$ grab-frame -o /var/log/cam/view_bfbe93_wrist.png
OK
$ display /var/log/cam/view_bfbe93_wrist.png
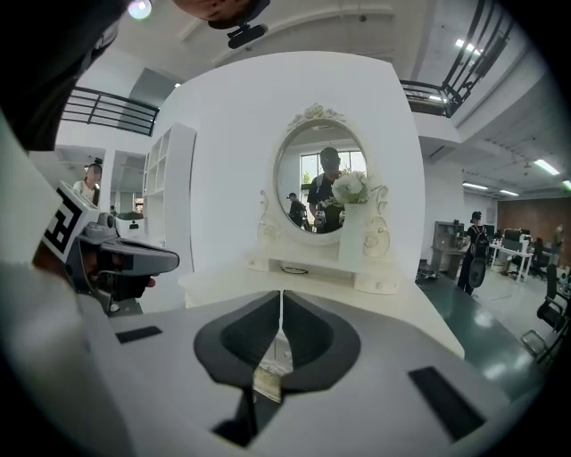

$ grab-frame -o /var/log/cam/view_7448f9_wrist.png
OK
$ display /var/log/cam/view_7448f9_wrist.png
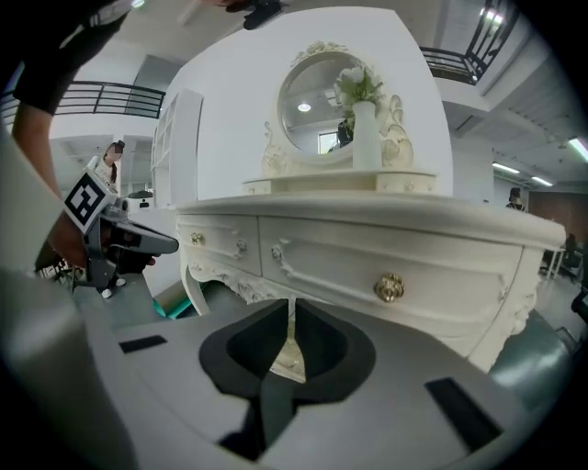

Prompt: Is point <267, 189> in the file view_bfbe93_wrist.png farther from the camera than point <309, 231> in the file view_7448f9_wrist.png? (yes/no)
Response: yes

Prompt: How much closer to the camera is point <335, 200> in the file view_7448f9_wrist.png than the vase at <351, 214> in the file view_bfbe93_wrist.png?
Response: 33.0 centimeters

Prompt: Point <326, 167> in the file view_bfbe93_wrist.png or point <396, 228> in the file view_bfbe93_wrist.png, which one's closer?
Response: point <396, 228> in the file view_bfbe93_wrist.png

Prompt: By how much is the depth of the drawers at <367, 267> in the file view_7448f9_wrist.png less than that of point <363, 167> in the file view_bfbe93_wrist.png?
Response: 36.6 centimeters

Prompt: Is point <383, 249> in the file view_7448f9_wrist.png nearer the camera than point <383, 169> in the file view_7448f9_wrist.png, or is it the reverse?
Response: point <383, 249> in the file view_7448f9_wrist.png

